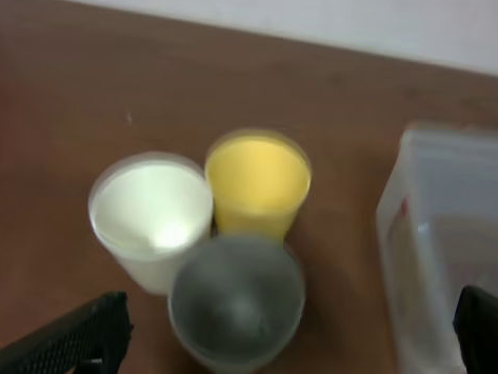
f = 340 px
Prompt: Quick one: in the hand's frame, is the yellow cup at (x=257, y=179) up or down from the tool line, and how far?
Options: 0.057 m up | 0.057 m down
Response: 0.057 m down

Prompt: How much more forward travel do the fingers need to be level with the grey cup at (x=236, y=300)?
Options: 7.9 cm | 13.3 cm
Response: 13.3 cm

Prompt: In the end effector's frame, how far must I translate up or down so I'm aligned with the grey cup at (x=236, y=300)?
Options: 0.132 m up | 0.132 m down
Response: 0.132 m down

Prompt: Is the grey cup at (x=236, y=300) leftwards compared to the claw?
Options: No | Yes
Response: Yes

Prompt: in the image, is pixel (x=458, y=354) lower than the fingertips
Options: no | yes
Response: yes

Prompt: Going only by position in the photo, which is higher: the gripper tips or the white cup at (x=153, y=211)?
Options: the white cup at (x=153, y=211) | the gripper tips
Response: the white cup at (x=153, y=211)

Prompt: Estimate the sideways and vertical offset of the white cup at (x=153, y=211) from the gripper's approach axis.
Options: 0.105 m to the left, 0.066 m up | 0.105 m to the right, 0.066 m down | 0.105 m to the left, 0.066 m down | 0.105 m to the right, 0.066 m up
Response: 0.105 m to the left, 0.066 m down

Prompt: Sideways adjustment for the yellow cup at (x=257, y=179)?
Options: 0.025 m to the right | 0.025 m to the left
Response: 0.025 m to the left

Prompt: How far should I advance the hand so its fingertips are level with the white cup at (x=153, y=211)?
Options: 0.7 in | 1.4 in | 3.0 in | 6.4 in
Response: 6.4 in

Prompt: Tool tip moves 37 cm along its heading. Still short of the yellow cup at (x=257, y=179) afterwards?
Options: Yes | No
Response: No

